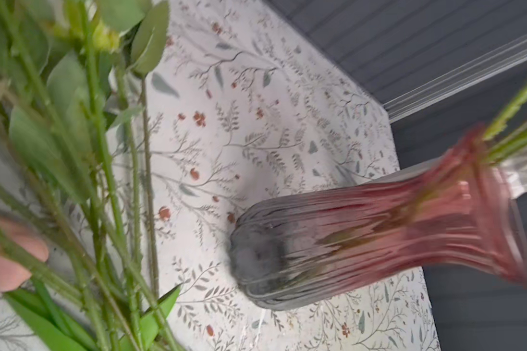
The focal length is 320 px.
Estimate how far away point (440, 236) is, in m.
0.201
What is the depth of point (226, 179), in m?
0.341
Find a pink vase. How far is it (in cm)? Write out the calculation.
Position in the image: (315, 246)
Edges: (246, 293), (513, 201)
Apparent size = sqrt((513 - 246)**2 + (293 - 201)**2) = 282 px
Real size ~ 20.6 cm
Depth = focal length * real size / apparent size = 320 * 20.6 / 282 = 23.4 cm
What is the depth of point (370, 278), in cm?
24.9
